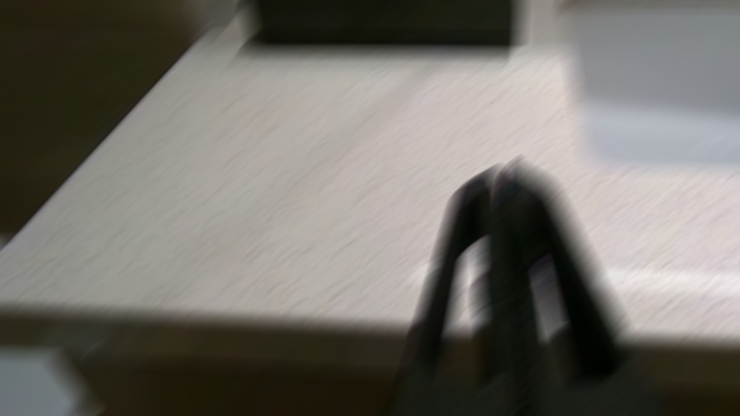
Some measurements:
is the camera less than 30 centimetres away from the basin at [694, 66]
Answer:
nope
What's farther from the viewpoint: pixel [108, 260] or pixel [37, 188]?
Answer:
My answer is pixel [37, 188].
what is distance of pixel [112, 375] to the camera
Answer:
Close to 36.6 centimetres.
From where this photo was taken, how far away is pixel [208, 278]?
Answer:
Somewhere near 32.2 centimetres.
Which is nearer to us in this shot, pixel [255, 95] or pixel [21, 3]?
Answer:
Pixel [255, 95] is the nearer one.
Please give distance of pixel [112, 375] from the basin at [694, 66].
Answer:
My estimate is 57.7 centimetres.
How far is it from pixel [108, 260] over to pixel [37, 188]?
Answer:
44.7 centimetres or so.
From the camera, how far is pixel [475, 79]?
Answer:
About 45.3 centimetres from the camera.
